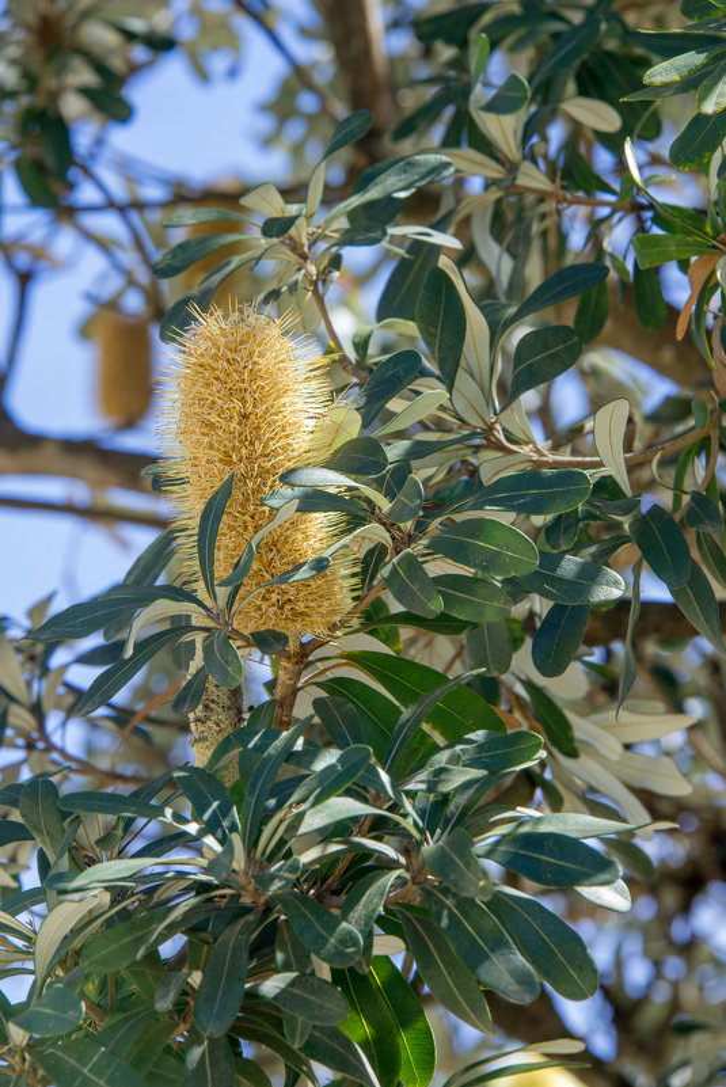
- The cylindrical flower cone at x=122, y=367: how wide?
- 5.1 centimeters.
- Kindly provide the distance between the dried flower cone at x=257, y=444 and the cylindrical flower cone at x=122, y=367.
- 99.9 centimeters.
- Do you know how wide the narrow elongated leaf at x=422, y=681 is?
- 2.0 centimeters.
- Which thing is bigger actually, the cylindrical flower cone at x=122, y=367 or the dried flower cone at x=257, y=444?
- The dried flower cone.
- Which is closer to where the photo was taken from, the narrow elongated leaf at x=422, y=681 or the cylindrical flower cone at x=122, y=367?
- The narrow elongated leaf.
